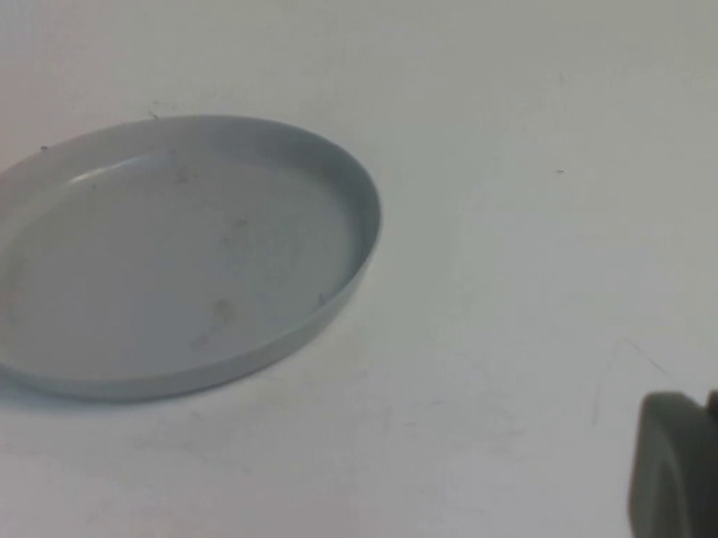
### depth from camera for the grey plate at (x=156, y=267)
(Unit: mm)
~364 millimetres

### Looking at this photo, is the surface at (x=677, y=205) or the surface at (x=674, y=75) farther from where the picture was taken?
the surface at (x=674, y=75)

### What's the depth to the surface at (x=79, y=277) (mm)?
~359 millimetres

### Kindly provide the distance between the grey plate at (x=156, y=267) and the surface at (x=79, y=277). (Unit: mm)
~31 millimetres

### Compute the norm of the vector from the surface at (x=677, y=205) to the surface at (x=708, y=264). (Unit: mm)
~43 millimetres

### Looking at this photo, what's the depth of the surface at (x=214, y=20) (mm)?
~558 millimetres

### how much deeper in the frame is the surface at (x=684, y=237) than the surface at (x=2, y=524)
(Unit: mm)
~109 millimetres

